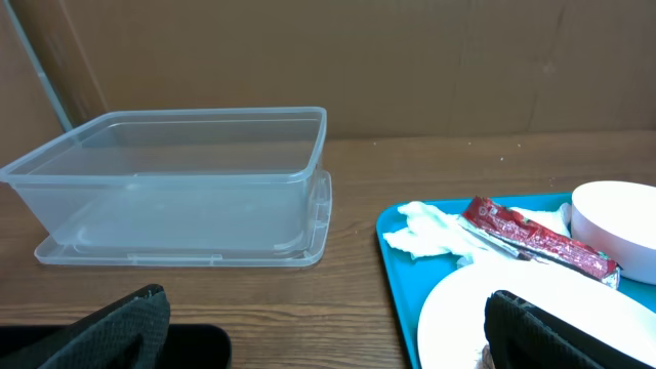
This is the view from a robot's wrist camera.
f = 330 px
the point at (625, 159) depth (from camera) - 50.3 cm
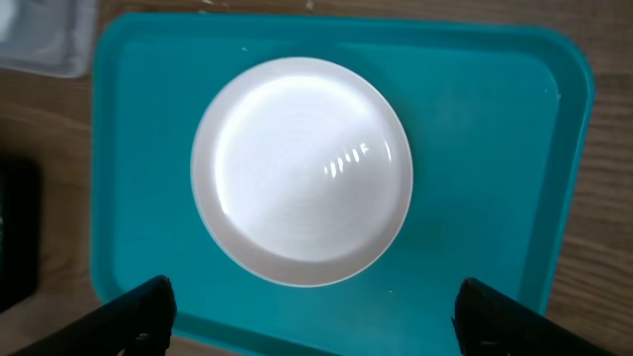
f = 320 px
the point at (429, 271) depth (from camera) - 26.6 cm
